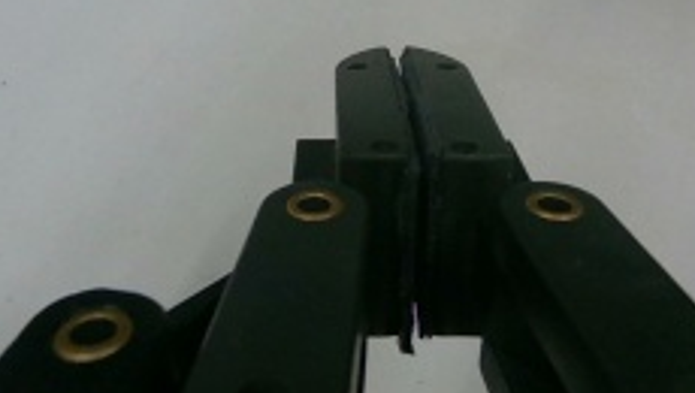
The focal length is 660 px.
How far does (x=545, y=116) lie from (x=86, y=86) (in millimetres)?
139

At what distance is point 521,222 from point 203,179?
5.00 inches

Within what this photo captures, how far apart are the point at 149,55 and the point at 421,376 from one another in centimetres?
12.4

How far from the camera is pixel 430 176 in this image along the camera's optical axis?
86 millimetres

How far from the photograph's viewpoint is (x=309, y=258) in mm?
69

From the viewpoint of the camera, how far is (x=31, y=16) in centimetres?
20.6

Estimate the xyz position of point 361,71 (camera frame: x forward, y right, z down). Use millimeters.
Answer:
(109, 2, -21)

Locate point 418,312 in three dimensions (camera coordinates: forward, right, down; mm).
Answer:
(94, 10, 16)

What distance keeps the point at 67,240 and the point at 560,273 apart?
14.7 cm

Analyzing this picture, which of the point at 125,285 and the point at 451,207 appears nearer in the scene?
the point at 451,207

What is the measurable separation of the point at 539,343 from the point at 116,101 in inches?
6.25

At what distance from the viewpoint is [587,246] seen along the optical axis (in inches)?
2.75

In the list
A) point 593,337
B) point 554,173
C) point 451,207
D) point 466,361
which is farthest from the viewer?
point 554,173

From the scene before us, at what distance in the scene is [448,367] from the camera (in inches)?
6.58

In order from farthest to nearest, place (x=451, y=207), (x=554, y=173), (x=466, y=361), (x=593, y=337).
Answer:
(x=554, y=173)
(x=466, y=361)
(x=451, y=207)
(x=593, y=337)

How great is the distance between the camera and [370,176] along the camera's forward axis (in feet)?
0.281

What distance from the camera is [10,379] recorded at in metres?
0.058

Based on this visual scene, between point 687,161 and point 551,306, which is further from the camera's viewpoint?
point 687,161

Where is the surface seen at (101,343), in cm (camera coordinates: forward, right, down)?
(6.3, -2.3, 1.4)

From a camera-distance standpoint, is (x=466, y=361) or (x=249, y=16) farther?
(x=249, y=16)

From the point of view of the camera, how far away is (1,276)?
0.173 metres

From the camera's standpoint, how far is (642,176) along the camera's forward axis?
18.9 cm

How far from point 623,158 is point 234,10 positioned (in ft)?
0.423
